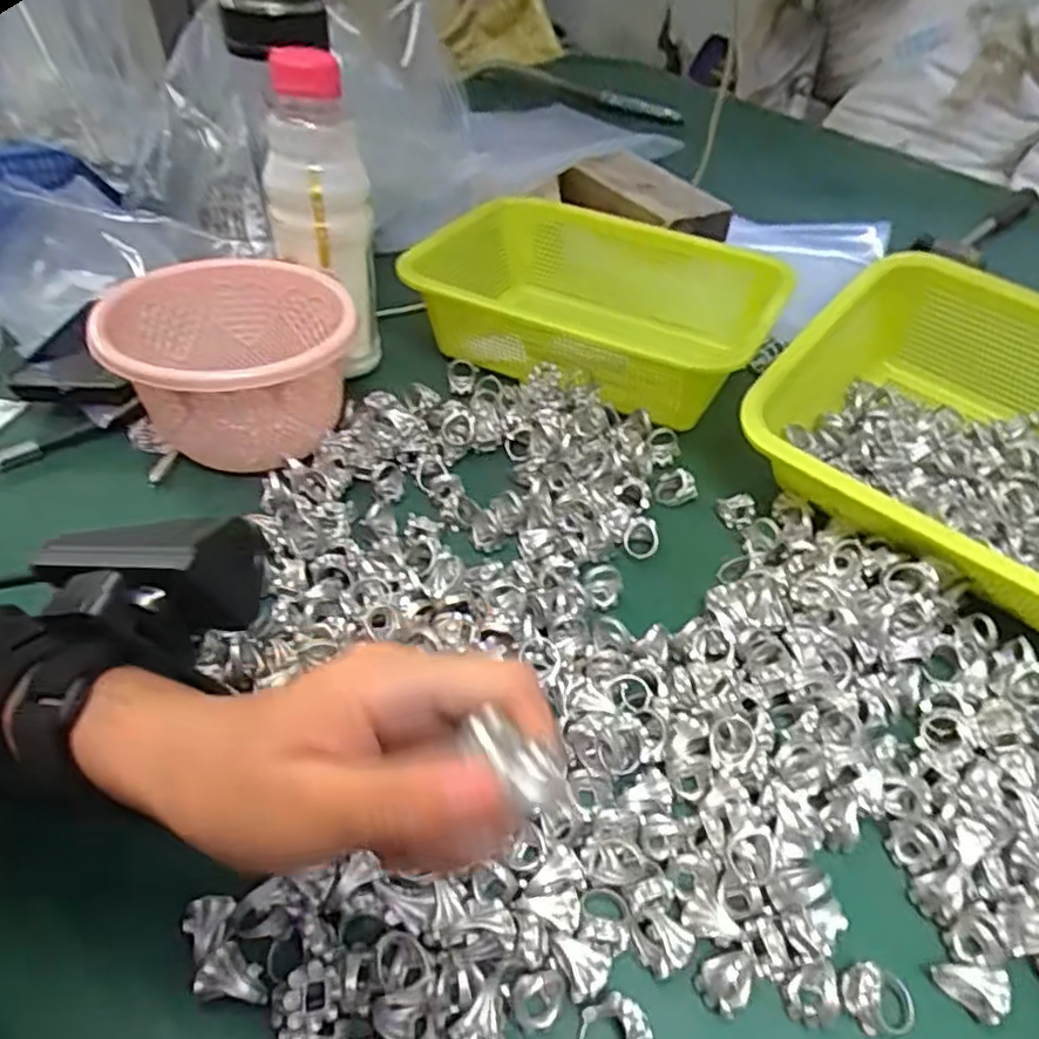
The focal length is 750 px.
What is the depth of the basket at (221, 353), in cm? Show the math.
Edges: (86, 337), (355, 337)
True size ~ 16.9 cm
Size in the image = 355 - 86 = 269 px
Depth = focal length * true size / size in the image = 750 * 16.9 / 269 = 47.1 cm
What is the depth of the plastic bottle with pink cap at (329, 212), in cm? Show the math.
Edges: (293, 46), (348, 379)
True size ~ 22.0 cm
Size in the image = sqrt((348 - 293)**2 + (379 - 46)**2) = 338 px
Depth = focal length * true size / size in the image = 750 * 22.0 / 338 = 48.8 cm
